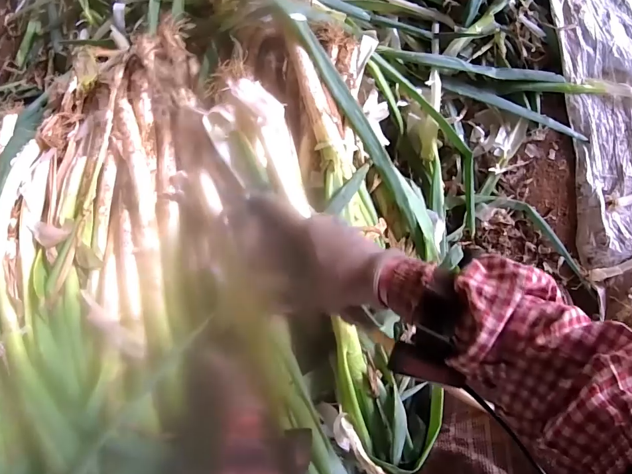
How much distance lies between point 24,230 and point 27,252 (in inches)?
1.20

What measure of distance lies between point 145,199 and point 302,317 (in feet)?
0.794

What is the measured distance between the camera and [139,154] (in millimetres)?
461

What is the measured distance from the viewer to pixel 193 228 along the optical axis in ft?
1.643

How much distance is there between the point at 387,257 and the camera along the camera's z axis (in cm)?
33.8

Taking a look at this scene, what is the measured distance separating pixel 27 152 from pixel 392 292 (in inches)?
19.17

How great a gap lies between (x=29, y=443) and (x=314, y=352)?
38.7cm

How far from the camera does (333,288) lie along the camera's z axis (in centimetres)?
34.8

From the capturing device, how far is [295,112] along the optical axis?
579 mm

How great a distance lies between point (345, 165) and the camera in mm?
536

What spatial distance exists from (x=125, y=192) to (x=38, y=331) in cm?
20.8

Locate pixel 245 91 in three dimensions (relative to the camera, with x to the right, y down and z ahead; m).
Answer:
(-0.079, -0.177, 0.466)

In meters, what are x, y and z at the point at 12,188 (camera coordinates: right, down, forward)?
(-0.394, -0.084, 0.430)

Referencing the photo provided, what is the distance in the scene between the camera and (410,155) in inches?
34.30

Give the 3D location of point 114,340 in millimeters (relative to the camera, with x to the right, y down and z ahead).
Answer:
(-235, 116, 424)

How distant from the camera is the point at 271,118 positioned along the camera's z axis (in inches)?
18.31

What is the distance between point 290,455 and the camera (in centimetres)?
35.7

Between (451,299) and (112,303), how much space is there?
14.67 inches
